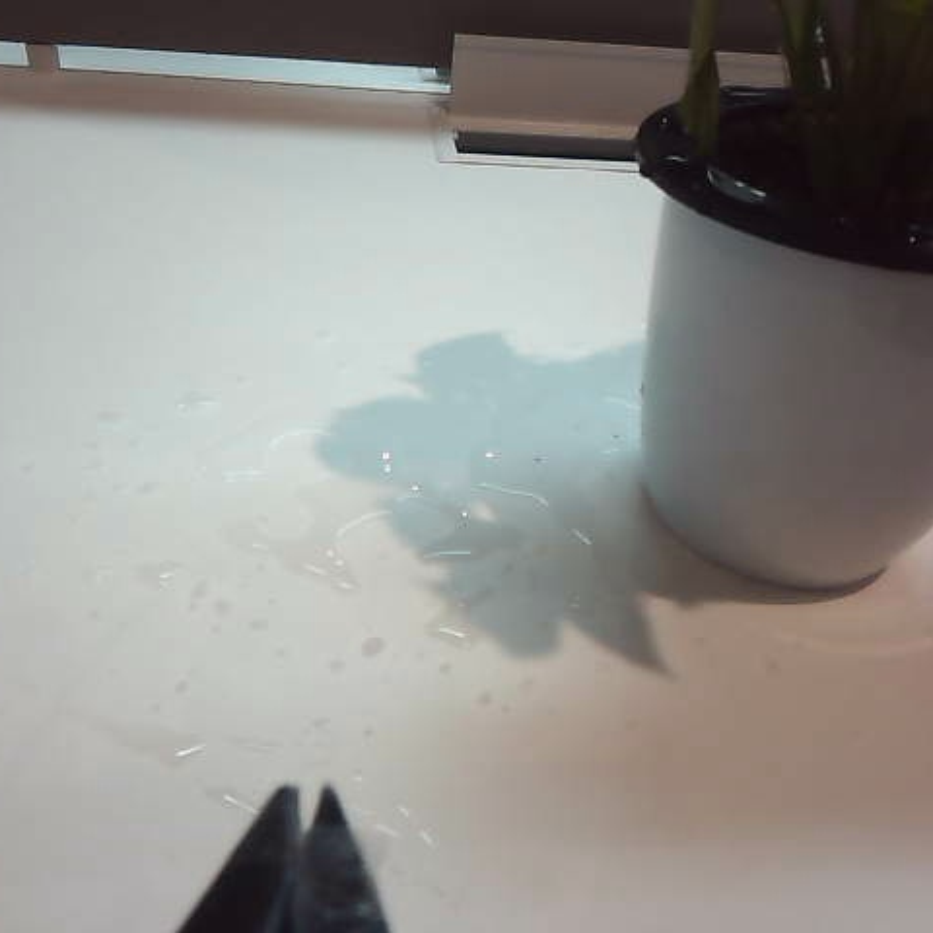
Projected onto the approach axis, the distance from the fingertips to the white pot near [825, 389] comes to 6 inches.
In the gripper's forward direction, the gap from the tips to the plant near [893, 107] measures 7 inches.
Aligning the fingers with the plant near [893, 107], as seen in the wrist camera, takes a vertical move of 2 inches up.
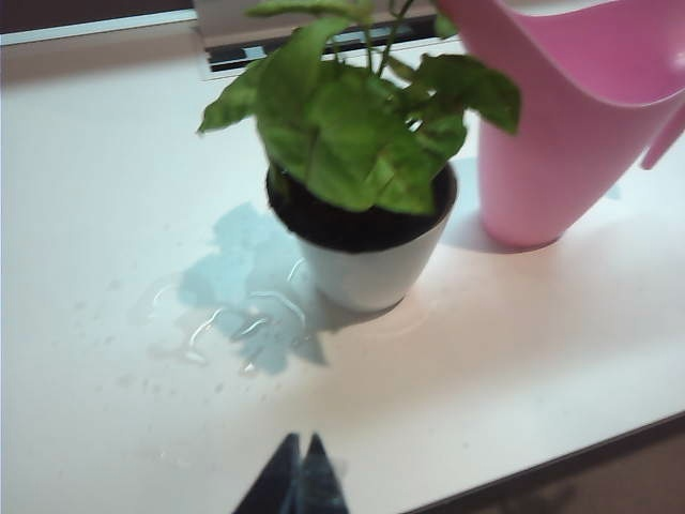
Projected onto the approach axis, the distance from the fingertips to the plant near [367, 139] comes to 6 inches.
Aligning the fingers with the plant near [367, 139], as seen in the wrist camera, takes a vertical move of 1 inch up.
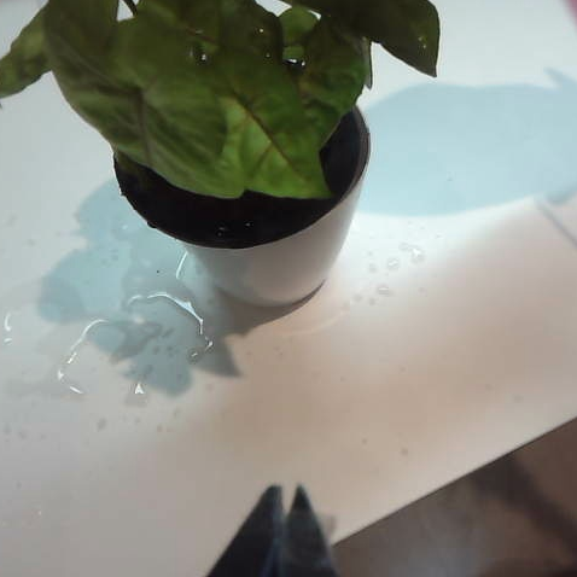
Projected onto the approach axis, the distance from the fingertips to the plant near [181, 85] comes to 4 inches.
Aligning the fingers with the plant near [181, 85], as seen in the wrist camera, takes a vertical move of 2 inches up.
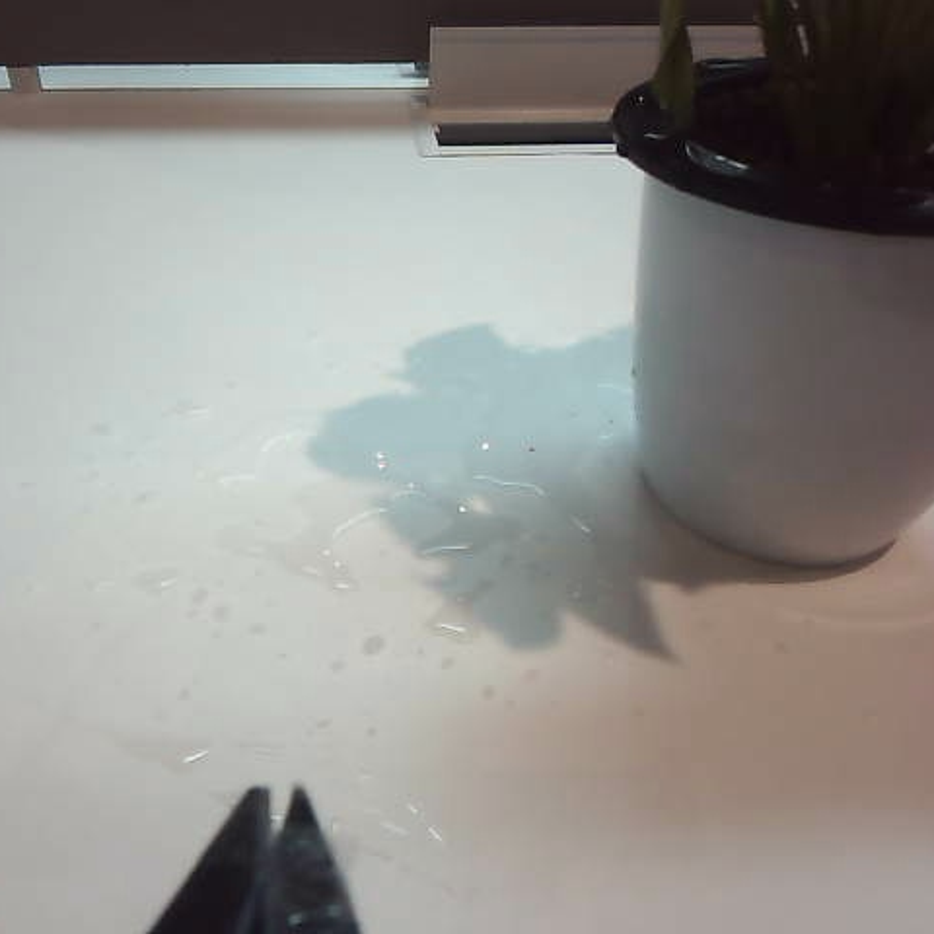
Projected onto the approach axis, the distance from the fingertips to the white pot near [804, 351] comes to 6 inches.
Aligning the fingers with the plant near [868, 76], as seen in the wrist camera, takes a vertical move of 2 inches up.
